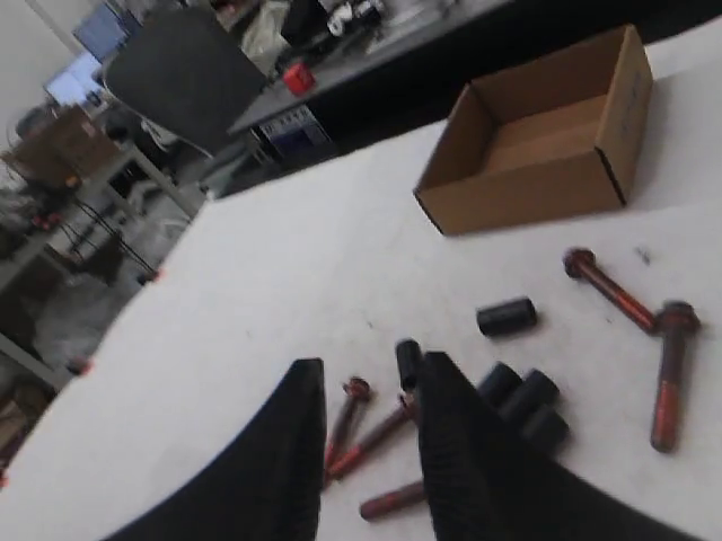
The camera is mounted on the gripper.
> What's the camera's distance to the point at (345, 256) (mm)?
The point at (345, 256) sits about 505 millimetres away.
> What's the camera's distance to the point at (701, 453) (mm)?
The point at (701, 453) sits about 227 millimetres away.
> What's the camera's distance to the point at (537, 70) (mm)?
The point at (537, 70) sits about 461 millimetres away.
> What's the camera's distance to the point at (684, 334) (mm)?
The point at (684, 334) sits about 261 millimetres away.
> What's the camera's distance to the point at (519, 239) (mm)?
The point at (519, 239) sits about 380 millimetres away.
